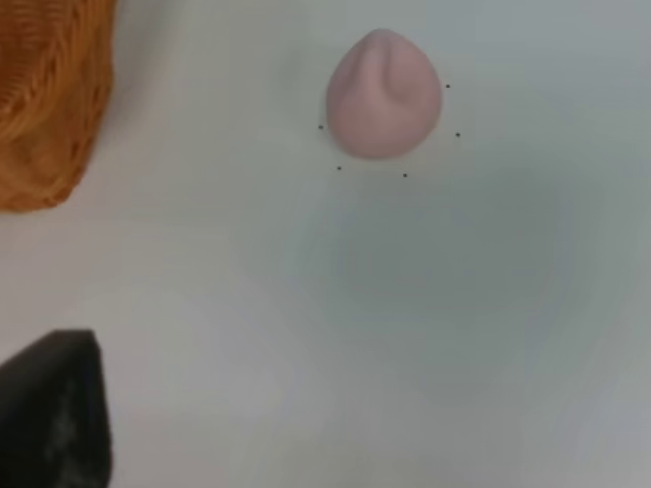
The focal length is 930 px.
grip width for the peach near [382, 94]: 67 mm
